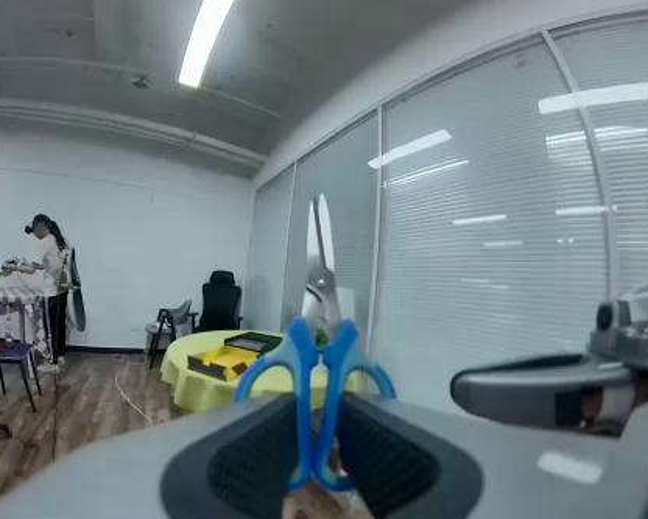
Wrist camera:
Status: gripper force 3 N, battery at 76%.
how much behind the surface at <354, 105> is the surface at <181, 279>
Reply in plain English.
Seen from the camera, the surface at <181, 279> lies further off than the surface at <354, 105> by about 1.03m.
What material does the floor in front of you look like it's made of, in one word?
Wood
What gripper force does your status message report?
3 N
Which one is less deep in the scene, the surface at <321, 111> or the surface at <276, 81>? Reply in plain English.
Checking the surface at <321, 111> against the surface at <276, 81>, the one with less depth is the surface at <321, 111>.
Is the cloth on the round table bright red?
No, it's yellow.
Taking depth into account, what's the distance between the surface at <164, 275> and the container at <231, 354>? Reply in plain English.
As the crow flies, the surface at <164, 275> to the container at <231, 354> is 2.30m.
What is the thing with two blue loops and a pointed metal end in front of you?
It is a pair of scissors.
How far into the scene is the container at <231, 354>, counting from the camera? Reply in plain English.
The depth of the container at <231, 354> is 0.99m.
